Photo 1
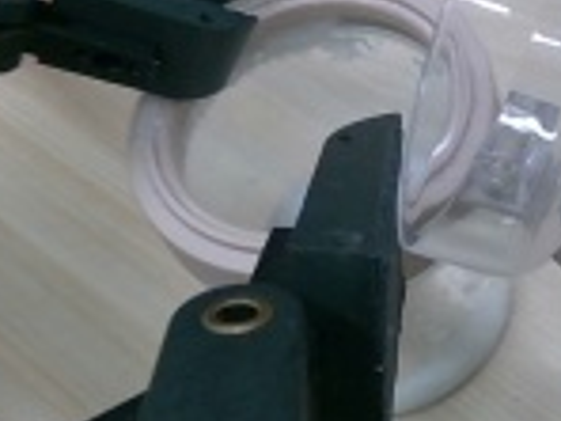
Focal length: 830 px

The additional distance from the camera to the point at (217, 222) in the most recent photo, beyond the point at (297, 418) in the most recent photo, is 11.5 cm.
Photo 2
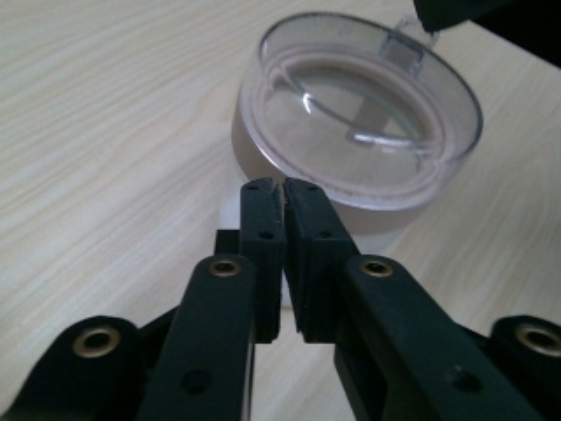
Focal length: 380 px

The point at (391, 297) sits 6.7 cm from the camera.
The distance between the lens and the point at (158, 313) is 17.4 cm.
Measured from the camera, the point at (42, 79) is 23.7 cm away.
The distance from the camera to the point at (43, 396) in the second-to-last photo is 26.8 cm.
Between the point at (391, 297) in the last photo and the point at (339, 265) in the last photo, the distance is 1.5 cm.
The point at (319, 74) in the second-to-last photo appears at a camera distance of 19.8 cm.
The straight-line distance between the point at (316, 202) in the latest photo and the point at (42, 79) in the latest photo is 23.2 cm.
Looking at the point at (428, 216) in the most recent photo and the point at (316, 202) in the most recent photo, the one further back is the point at (428, 216) in the most recent photo.
